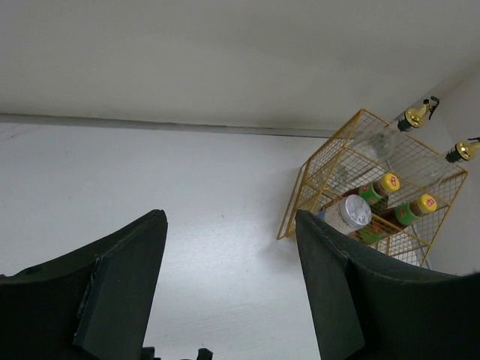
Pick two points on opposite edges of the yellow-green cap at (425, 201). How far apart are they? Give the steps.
Real span ≈ 3.1 cm
Endpoints: (421, 196), (433, 211)
Span in the image = √((433 − 421)² + (211 − 196)²) = 19 px
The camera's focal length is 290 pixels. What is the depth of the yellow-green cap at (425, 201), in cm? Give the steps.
Depth = focal length × real span ÷ span in the image = 290 × 3.1 ÷ 19 = 47.3 cm
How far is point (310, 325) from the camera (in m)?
0.583
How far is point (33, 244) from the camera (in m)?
0.486
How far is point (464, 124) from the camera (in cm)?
74.8
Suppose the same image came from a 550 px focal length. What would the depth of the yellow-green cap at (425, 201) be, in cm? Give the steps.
Depth = focal length × real span ÷ span in the image = 550 × 3.1 ÷ 19 = 89.7 cm
